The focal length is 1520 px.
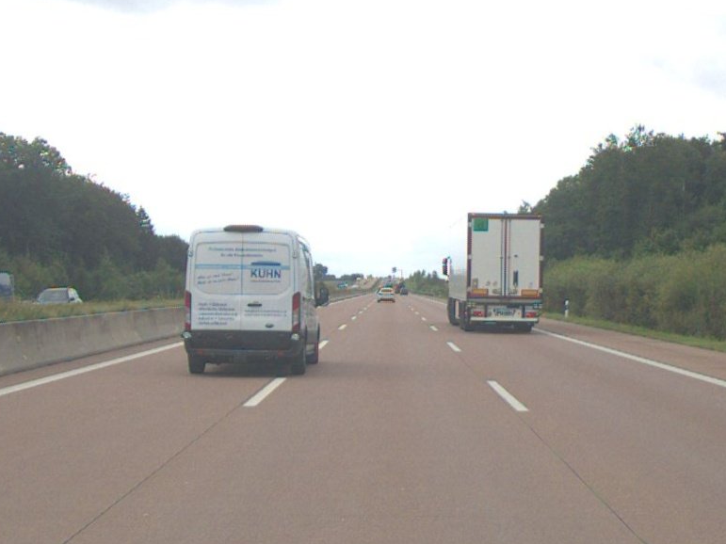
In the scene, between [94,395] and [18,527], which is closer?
[18,527]

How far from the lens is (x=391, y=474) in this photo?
40.6ft

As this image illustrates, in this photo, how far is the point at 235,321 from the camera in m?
23.4

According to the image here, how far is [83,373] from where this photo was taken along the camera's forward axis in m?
26.1

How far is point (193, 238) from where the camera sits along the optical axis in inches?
927

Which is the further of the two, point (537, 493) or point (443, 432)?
point (443, 432)

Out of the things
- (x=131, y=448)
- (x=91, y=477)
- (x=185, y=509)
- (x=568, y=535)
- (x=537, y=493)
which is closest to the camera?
(x=568, y=535)

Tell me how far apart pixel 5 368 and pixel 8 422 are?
28.9 feet

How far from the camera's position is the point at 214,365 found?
23.4 m

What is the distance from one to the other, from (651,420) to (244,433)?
16.2 feet

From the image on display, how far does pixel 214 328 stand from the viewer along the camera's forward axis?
23.4 metres

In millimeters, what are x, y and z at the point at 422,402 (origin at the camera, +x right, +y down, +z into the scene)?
(772, 1624, 19846)

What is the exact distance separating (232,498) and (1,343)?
52.0 feet

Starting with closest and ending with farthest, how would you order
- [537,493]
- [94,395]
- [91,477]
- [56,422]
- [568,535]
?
[568,535]
[537,493]
[91,477]
[56,422]
[94,395]

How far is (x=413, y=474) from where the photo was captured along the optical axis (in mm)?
12356

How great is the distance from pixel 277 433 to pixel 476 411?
3.64m

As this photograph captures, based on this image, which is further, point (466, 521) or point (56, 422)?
point (56, 422)

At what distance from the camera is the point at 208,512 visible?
10.3m

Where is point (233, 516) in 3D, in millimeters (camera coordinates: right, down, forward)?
(-853, 1547, 10131)

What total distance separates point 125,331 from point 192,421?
2088 cm

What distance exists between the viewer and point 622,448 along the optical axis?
1450cm

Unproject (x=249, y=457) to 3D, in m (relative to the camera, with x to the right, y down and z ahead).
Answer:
(-1.01, 1.58, 13.55)

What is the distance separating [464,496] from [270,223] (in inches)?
511
